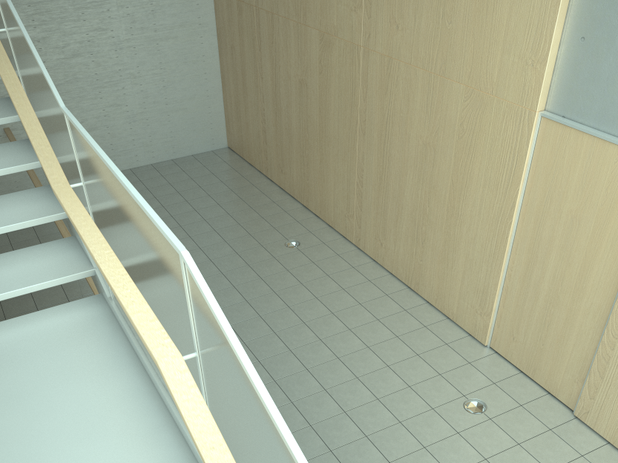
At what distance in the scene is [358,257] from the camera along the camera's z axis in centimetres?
725

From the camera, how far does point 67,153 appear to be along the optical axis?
11.2ft

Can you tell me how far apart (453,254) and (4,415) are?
4.21 meters

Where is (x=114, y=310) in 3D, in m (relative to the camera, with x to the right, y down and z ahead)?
(-1.07, 0.42, 3.44)

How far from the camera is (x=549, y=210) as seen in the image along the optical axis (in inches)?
193

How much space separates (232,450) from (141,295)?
635 mm

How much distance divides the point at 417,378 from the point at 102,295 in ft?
9.43

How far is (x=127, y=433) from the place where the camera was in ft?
8.73

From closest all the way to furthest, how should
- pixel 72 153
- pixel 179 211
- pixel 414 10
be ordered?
1. pixel 72 153
2. pixel 414 10
3. pixel 179 211

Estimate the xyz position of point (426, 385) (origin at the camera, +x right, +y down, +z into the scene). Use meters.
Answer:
(1.01, 1.29, 5.28)

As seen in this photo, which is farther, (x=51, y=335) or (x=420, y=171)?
(x=420, y=171)

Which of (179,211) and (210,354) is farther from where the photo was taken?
(179,211)

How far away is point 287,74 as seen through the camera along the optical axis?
8060 millimetres

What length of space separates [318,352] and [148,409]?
305cm

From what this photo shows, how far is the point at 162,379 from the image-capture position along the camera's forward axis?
2.84 metres

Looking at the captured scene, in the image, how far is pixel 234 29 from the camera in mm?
9096

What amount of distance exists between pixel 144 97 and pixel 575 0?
6.32 m

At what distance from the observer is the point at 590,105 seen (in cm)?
452

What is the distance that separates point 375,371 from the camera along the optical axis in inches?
215

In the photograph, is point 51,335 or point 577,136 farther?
point 577,136

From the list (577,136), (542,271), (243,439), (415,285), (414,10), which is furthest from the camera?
(415,285)

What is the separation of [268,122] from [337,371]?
14.1ft

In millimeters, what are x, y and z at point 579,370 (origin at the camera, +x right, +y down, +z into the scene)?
(2093, 1056, 4846)
